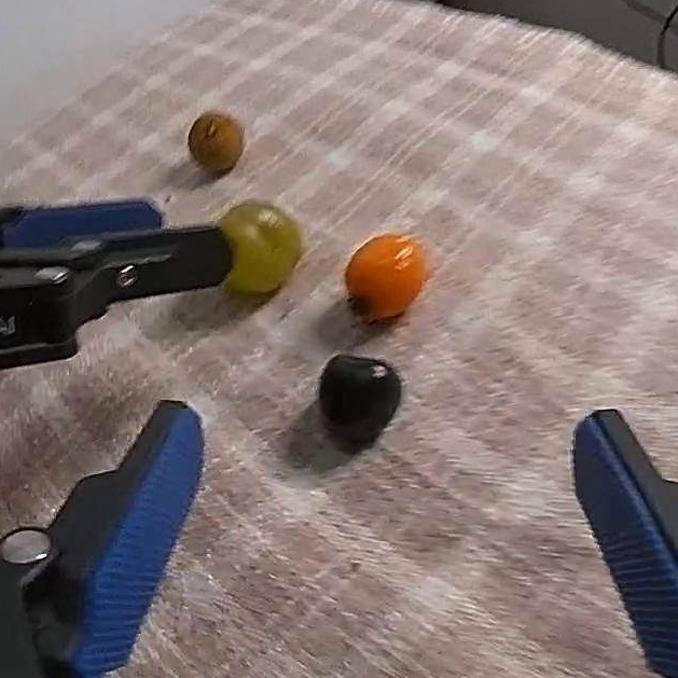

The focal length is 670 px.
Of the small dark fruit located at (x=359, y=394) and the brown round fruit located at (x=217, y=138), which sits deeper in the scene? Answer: brown round fruit
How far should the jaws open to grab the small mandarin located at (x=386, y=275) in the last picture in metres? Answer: 0.027
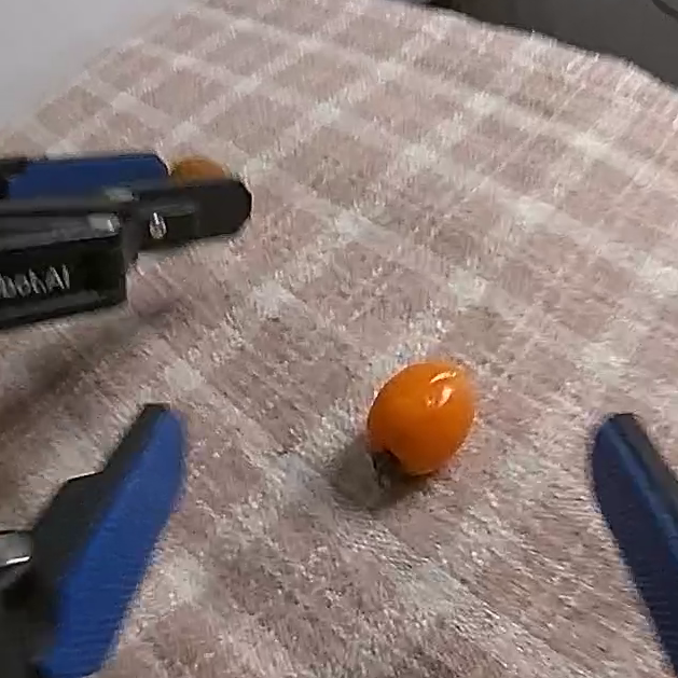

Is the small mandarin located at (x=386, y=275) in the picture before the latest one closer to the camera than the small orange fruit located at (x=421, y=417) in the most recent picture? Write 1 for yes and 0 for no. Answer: 0
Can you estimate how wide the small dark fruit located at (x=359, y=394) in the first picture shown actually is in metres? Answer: 0.022
